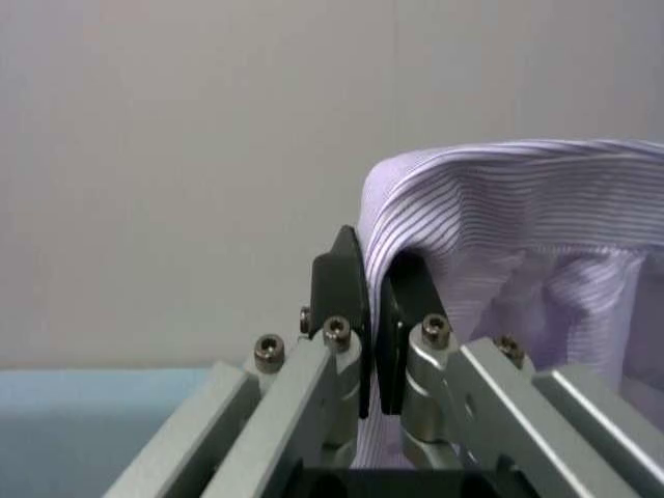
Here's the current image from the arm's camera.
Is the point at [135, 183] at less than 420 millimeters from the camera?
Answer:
nope
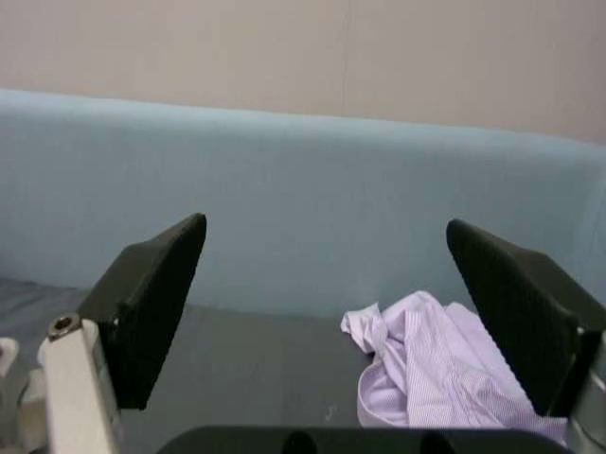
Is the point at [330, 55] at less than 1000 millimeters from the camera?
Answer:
yep
